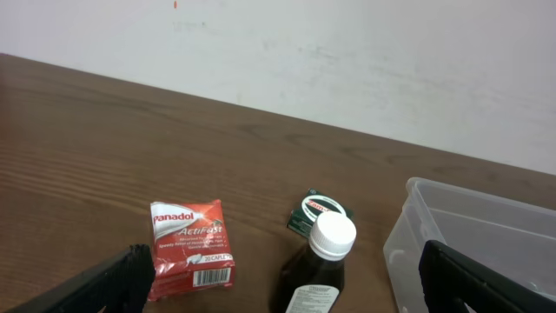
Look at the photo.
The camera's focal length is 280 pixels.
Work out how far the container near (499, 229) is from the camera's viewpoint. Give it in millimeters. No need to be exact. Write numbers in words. three hundred twenty-four millimetres
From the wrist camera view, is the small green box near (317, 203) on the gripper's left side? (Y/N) N
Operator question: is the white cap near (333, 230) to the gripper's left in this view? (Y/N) N
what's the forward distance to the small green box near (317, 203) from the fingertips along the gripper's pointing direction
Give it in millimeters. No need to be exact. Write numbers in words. two hundred seventeen millimetres
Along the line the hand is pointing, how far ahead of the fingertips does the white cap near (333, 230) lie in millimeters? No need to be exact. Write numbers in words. eighty-two millimetres
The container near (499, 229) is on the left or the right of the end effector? right
